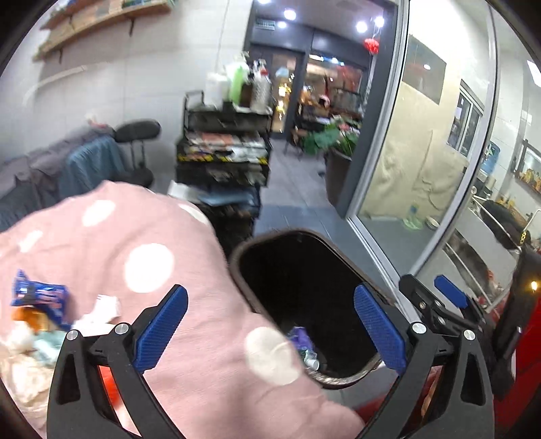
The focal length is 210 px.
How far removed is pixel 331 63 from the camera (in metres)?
3.212

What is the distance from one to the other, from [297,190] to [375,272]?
134.5cm

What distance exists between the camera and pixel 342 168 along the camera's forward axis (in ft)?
6.038

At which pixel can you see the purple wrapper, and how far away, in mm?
(301, 338), 471 mm

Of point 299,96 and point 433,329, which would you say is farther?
point 299,96

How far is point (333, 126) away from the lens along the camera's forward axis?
2.054 meters

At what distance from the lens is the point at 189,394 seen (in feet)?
0.391

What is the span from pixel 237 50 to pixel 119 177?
0.984 m

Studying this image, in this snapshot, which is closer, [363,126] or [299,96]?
[363,126]

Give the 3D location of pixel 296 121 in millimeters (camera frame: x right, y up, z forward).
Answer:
(481, 2036, 3639)

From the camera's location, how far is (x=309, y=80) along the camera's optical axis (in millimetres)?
3441

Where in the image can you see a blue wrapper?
(37, 297)

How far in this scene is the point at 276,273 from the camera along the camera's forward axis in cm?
48.3

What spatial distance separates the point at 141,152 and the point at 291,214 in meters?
1.249

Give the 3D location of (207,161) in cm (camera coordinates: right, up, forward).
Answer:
(-21.5, 21.7, 64.6)

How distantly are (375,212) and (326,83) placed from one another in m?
3.391

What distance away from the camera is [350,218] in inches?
66.93

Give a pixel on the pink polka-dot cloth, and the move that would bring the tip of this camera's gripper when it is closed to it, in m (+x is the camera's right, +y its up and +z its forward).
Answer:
[189,257], offset (-0.106, -0.005, 0.124)

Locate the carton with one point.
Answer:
[309,359]

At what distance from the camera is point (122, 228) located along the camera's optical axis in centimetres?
25.3

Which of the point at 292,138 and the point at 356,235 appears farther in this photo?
the point at 292,138
